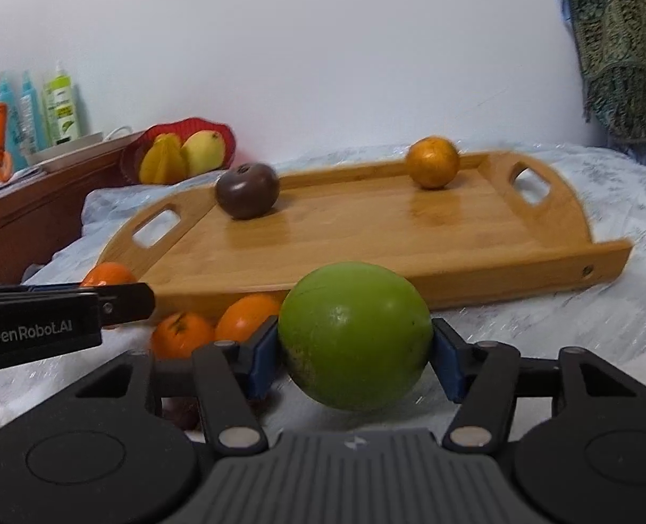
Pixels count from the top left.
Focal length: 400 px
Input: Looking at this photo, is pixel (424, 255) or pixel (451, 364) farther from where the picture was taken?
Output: Pixel (424, 255).
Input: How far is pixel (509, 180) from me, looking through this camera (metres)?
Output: 0.326 m.
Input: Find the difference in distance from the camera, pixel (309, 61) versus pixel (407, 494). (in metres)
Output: 0.651 m.
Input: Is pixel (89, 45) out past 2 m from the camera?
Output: No.
